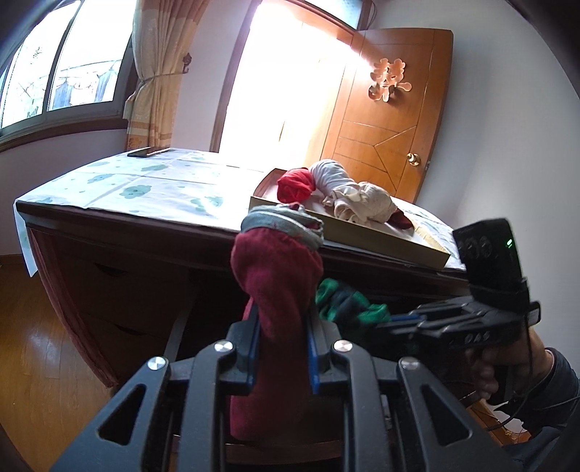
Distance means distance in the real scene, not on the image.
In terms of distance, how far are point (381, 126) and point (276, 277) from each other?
1.305 m

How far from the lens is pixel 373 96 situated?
102.0cm

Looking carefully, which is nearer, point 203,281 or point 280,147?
point 203,281

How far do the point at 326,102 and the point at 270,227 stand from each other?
171.9cm

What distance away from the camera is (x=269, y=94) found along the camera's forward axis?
93.69 inches

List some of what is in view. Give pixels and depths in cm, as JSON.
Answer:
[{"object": "desk", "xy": [145, 189], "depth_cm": 27.3}, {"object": "shallow tray", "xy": [363, 232], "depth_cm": 25.4}, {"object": "phone", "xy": [149, 152], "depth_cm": 51.2}, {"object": "wooden door", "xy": [392, 120], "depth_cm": 97.1}]

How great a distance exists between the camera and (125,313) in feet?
1.029

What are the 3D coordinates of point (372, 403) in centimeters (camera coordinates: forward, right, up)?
(4.9, 2.6, -4.5)

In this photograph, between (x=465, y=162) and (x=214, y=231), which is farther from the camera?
(x=465, y=162)

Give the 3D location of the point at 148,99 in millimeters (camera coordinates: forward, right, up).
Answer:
(721, -639, 702)

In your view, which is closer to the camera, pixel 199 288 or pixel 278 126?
pixel 199 288

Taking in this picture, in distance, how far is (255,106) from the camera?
2415mm

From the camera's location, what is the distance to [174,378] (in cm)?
6.1

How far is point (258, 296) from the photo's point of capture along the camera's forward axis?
0.295 ft

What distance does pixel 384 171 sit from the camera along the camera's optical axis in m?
1.084

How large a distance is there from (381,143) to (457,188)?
0.493 m

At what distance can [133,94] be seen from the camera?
67.5 cm

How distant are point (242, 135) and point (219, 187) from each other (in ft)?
8.658
